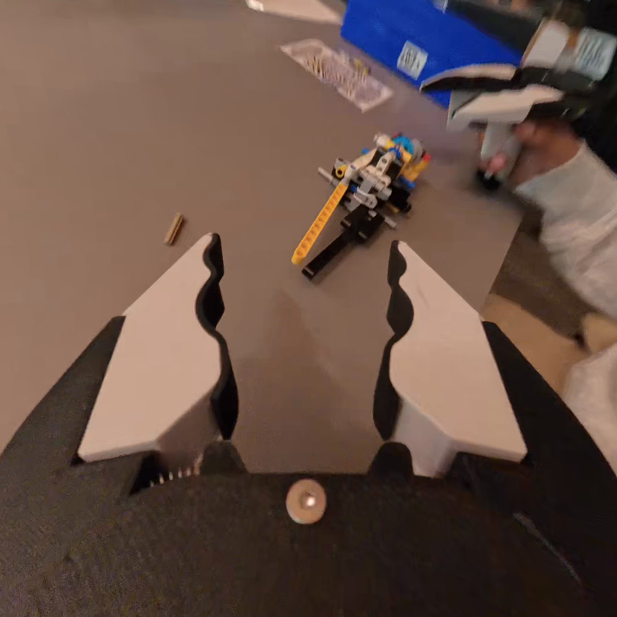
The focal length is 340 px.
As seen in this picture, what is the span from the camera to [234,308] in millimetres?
203

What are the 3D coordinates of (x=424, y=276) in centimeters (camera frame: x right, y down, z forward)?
(3.7, -1.1, 10.6)

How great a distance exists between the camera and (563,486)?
0.06 metres

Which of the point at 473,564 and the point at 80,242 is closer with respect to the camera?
the point at 473,564

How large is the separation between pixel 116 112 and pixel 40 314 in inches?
7.08

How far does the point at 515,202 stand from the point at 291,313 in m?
0.37

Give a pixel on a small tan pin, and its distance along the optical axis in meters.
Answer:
(174,228), 0.209 meters

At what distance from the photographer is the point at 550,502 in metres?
0.06

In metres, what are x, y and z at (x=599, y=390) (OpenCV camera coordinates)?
(0.214, 0.058, 0.254)

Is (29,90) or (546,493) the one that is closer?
(546,493)

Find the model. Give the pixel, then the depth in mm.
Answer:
(371, 187), 262 mm

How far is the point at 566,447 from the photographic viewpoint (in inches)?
2.52

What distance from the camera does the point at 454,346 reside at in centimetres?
8.3

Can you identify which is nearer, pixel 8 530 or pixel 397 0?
pixel 8 530

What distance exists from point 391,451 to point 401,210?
0.28 metres

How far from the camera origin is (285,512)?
0.05m

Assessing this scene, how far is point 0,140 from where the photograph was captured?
0.20 metres

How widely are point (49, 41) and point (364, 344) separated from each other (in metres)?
0.36

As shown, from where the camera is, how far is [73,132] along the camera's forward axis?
226 millimetres
